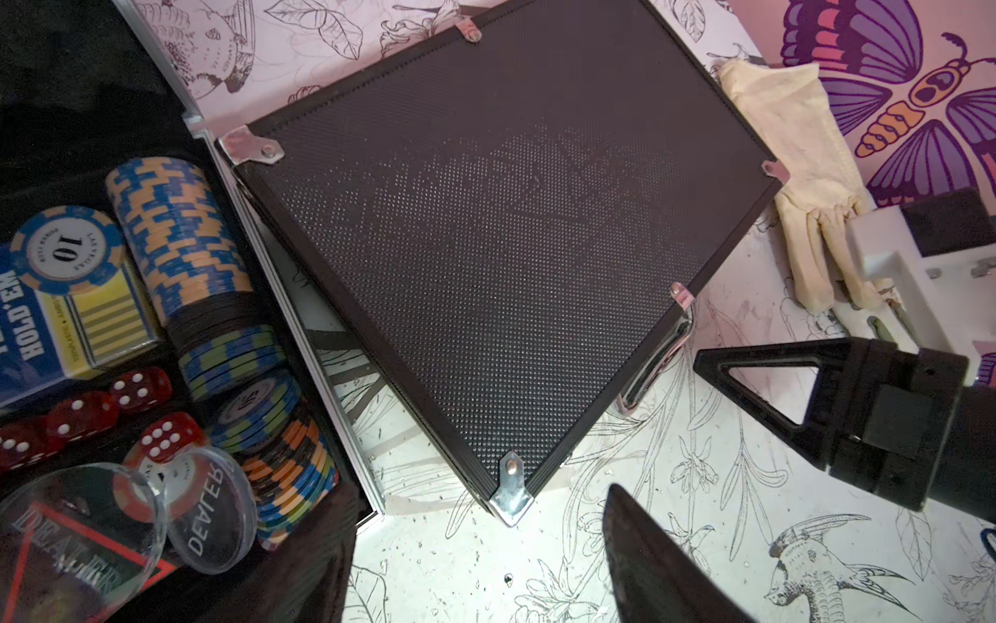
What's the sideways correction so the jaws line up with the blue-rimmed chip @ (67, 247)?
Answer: Left by 0.184 m.
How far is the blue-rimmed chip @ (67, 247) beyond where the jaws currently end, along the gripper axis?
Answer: ~0.086 m.
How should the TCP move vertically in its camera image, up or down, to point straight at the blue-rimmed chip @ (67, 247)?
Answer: Up.
